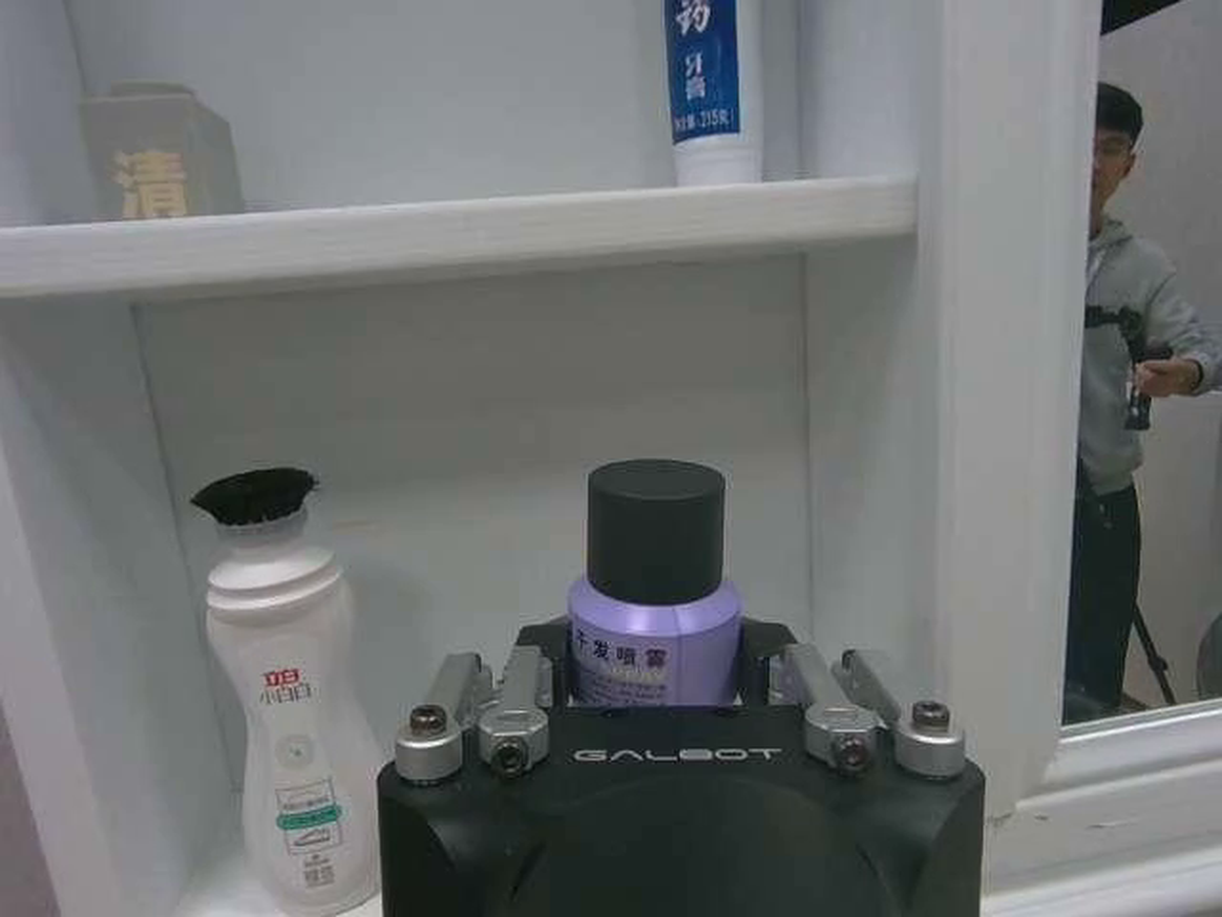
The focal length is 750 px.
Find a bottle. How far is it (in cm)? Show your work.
Position in the image: (715, 37)
Opposite edges: (671, 92), (760, 92)
Apparent span = 760 − 671 = 89 px
Real span ≈ 3.3 cm
Depth = focal length × real span / apparent span = 750 × 3.3 / 89 = 27.8 cm
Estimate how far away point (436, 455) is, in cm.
31.2
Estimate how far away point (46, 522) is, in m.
0.21
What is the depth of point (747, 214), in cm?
22.5
